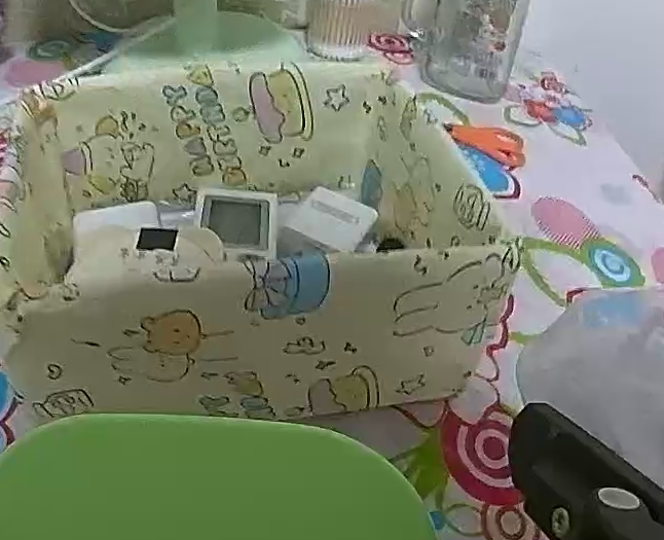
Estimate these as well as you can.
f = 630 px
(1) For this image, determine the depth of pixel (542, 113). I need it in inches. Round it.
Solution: around 21 in
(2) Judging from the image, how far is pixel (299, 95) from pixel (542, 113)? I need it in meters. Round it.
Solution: around 0.30 m
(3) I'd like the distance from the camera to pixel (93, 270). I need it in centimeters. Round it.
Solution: around 27 cm
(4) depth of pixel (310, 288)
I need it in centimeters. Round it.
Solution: around 21 cm
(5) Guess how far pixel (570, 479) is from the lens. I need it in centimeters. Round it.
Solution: around 10 cm
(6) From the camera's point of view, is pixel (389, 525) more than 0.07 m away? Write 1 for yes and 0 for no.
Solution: 1
